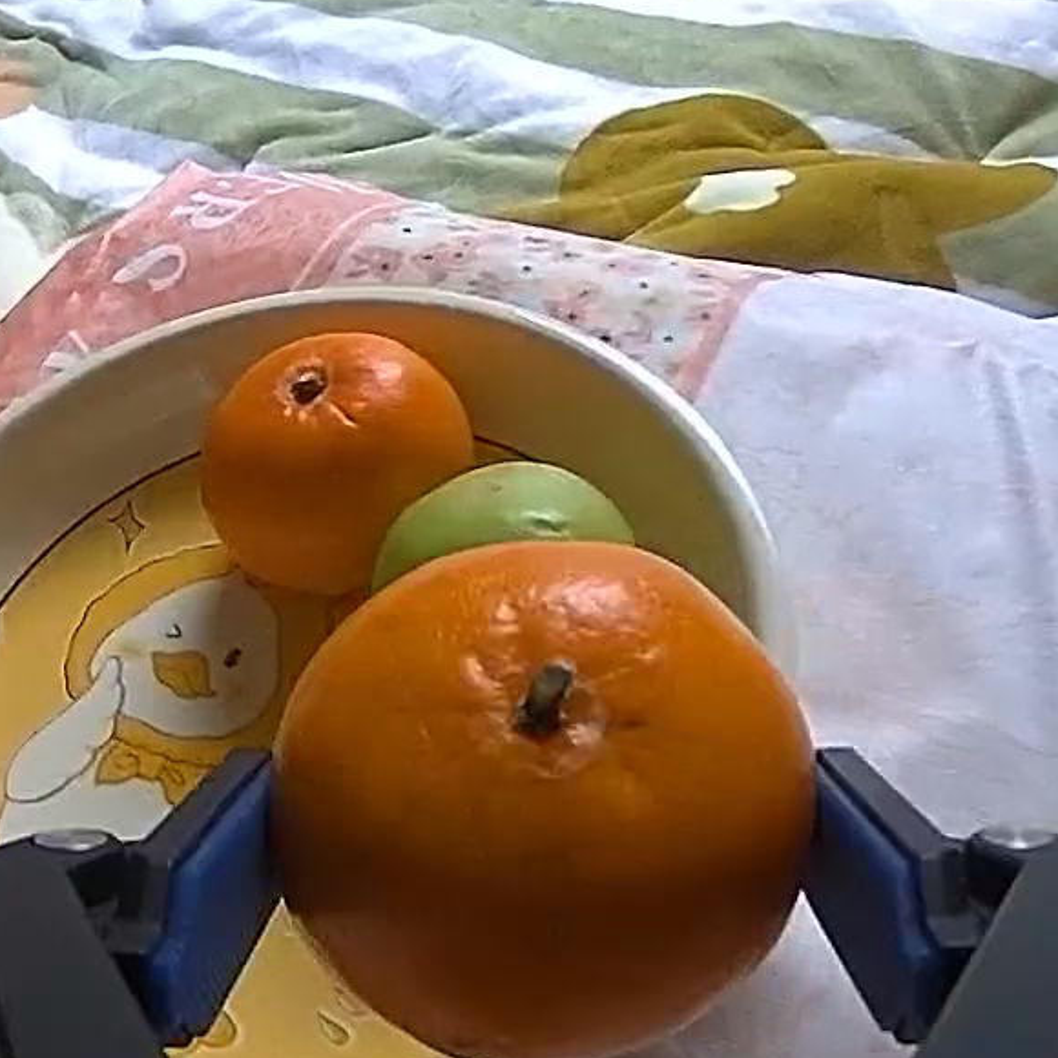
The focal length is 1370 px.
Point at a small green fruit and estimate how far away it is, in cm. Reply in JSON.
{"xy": [473, 504], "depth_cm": 24.3}
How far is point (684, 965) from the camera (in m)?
0.12
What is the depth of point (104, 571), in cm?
30.3
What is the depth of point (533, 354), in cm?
29.6
